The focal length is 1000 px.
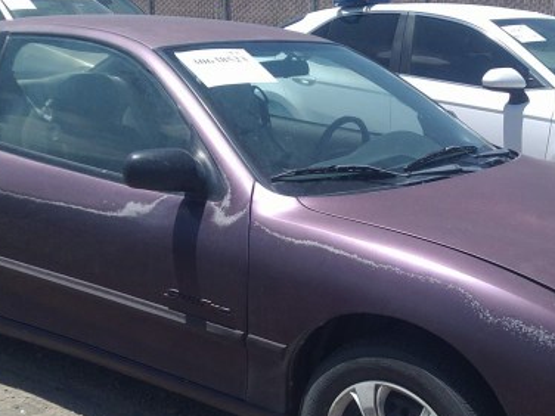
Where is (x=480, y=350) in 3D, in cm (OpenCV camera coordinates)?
(60, 42, 289)

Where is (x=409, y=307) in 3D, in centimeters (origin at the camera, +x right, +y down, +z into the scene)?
(40, 30, 303)

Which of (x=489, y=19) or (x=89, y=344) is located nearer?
(x=89, y=344)

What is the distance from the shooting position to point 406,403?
310 centimetres

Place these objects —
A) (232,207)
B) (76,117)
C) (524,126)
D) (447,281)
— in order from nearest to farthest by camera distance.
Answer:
(447,281)
(232,207)
(76,117)
(524,126)

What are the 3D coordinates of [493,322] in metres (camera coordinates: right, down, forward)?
(0.63, 0.33, 2.88)

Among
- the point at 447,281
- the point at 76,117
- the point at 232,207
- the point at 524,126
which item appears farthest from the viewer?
the point at 524,126

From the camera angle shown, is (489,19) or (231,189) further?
(489,19)

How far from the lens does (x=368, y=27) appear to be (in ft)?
24.8

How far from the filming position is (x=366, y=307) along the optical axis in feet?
10.2

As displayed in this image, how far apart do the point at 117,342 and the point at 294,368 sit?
2.83 feet

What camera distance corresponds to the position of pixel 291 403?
345 centimetres

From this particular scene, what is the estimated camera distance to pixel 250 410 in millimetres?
3540

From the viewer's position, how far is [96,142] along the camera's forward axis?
407cm

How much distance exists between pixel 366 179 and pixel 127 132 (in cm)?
98

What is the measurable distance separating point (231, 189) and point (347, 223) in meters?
0.48

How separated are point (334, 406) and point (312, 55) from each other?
1.84 metres

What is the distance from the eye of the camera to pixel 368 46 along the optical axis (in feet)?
24.7

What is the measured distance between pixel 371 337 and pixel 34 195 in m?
1.63

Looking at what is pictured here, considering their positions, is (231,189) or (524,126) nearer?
(231,189)

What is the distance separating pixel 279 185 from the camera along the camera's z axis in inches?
140

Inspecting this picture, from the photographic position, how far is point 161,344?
375cm

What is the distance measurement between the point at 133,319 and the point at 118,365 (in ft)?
0.82
